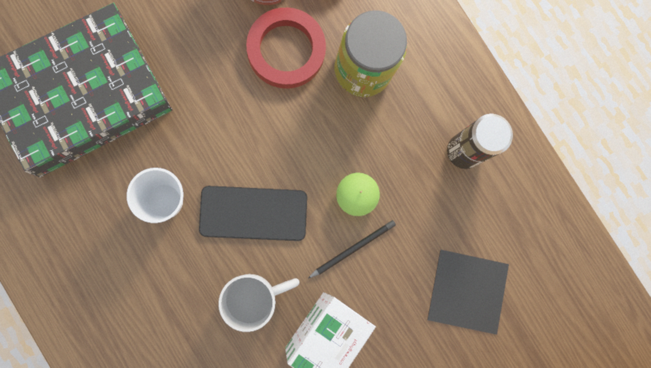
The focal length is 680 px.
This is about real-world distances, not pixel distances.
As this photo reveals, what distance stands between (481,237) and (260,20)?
1.461ft

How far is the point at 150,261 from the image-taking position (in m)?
0.936

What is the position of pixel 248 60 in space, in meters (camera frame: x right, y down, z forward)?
(-0.112, -0.180, 0.981)

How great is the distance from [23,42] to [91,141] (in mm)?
192

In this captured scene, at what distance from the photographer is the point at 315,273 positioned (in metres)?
0.943

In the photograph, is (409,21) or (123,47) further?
(409,21)

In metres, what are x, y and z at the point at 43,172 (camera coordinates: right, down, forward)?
(-0.386, -0.015, 0.926)

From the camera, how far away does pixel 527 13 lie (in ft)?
6.063

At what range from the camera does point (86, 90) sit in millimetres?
896

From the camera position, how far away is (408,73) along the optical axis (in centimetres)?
99.7

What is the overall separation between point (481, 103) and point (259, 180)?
34.7 centimetres

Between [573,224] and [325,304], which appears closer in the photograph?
[325,304]

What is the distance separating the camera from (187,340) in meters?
0.927

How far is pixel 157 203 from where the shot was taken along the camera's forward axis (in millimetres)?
942

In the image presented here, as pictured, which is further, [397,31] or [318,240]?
[318,240]

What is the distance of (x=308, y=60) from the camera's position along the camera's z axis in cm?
96.3

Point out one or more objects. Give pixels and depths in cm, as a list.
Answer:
- tile (468, 292): 96.2 cm
- cup (155, 195): 94.3 cm
- box (328, 336): 78.1 cm
- jar (370, 53): 85.9 cm

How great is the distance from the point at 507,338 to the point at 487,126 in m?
0.315
